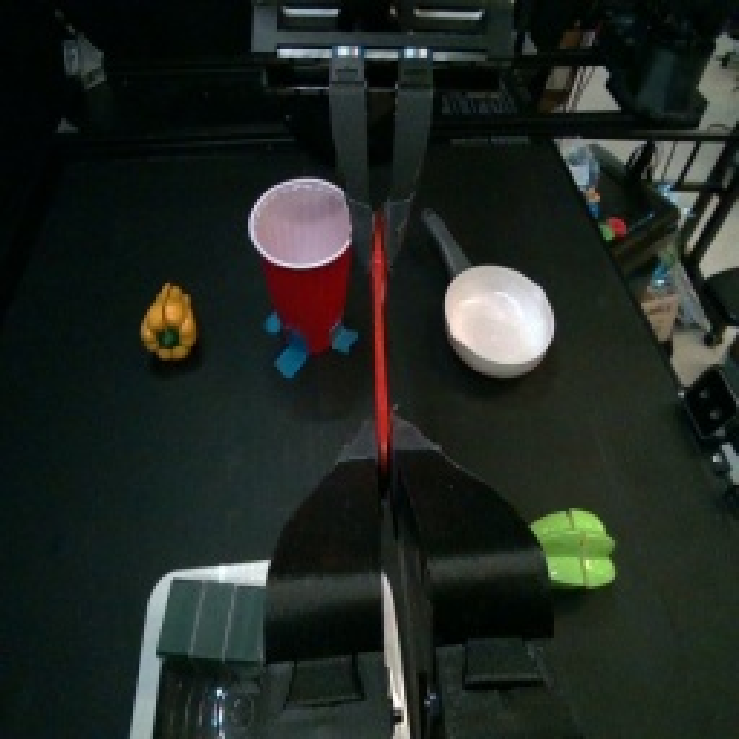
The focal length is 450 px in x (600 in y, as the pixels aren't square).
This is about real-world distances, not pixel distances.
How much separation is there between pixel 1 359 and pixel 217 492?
0.29 metres

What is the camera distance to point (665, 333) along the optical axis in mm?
1652

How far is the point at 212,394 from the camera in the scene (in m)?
0.49

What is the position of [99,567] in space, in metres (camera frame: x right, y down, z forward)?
(-0.243, 0.131, 0.401)

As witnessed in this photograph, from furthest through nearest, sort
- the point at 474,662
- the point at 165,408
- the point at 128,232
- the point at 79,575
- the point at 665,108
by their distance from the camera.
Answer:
1. the point at 665,108
2. the point at 128,232
3. the point at 165,408
4. the point at 79,575
5. the point at 474,662

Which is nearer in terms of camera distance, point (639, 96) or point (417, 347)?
point (417, 347)

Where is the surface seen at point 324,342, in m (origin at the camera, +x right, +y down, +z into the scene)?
(-0.052, -0.026, 0.513)

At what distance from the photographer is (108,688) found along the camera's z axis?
1.171ft

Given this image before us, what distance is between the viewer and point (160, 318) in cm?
48.4

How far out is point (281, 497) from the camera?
0.44 metres

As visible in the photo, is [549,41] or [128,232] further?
[549,41]

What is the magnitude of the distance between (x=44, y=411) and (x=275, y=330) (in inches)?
9.86

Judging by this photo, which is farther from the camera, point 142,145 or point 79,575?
point 142,145

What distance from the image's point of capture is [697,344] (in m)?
1.82

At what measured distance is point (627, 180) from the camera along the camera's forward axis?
1.05m

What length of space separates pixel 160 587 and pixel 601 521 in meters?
0.40

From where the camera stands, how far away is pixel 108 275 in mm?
571

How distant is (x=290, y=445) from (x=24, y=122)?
21.76 inches

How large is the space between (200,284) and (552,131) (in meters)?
0.60

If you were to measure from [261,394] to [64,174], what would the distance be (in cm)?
44.4

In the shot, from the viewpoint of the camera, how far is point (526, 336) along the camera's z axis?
0.53 m

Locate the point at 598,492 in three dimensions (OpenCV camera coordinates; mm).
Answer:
(228, 90, 451)

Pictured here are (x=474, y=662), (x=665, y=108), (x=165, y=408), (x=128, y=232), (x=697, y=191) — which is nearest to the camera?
(x=474, y=662)
